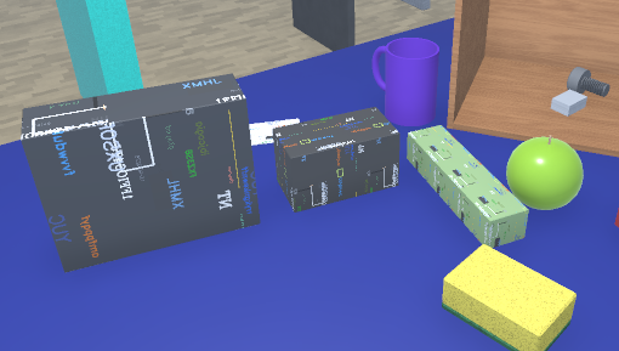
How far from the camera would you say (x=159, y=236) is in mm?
697

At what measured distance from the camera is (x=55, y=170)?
2.042 feet

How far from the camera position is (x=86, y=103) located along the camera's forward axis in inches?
25.42

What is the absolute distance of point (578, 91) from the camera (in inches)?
35.63

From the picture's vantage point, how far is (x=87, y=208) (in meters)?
0.65

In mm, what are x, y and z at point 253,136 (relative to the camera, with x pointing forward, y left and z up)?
(879, 73, 52)

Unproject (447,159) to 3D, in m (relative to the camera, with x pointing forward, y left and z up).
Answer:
(0.742, -0.157, 0.018)

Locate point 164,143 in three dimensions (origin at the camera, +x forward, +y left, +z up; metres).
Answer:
(0.641, 0.136, 0.030)

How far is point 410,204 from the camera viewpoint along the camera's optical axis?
74.1cm

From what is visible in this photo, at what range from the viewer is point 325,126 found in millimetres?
748

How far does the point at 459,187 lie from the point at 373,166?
103 mm

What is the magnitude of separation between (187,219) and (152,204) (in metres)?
0.04

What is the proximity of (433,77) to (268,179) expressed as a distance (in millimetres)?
256

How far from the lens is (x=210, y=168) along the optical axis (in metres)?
0.67

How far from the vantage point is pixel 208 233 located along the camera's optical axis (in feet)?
2.34
